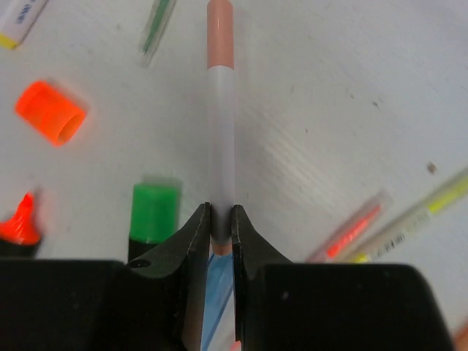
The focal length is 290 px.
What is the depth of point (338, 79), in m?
0.171
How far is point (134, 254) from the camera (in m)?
0.171
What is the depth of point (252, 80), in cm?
17.1
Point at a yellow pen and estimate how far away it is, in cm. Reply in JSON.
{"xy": [404, 228], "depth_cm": 18.3}
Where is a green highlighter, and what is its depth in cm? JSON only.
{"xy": [155, 208], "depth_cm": 16.7}
